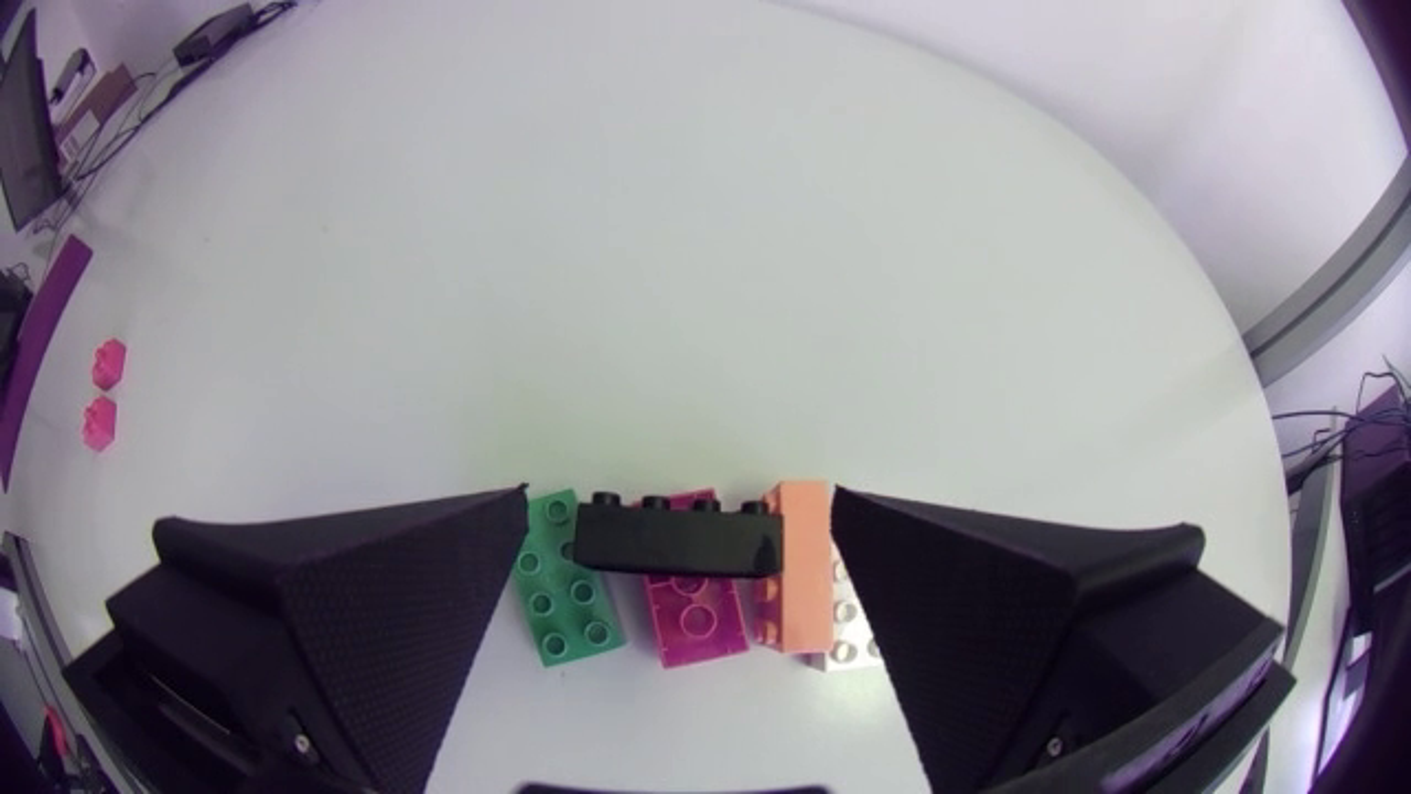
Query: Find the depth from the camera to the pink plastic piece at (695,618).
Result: 16.3 cm.
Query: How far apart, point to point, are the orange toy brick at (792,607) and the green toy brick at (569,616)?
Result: 7.8 cm.
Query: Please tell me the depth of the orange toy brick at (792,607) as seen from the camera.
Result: 15.7 cm.
